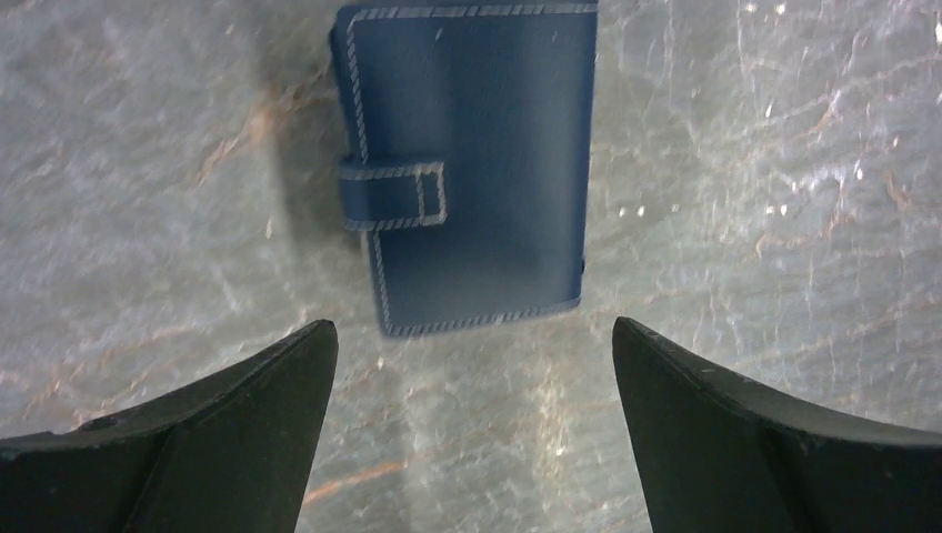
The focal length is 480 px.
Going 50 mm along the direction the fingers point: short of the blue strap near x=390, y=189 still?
no
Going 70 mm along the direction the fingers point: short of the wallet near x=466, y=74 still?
no
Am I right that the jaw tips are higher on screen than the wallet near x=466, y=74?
No.
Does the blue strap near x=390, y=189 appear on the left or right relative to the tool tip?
From what I can see, left.
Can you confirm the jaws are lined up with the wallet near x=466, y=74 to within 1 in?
no
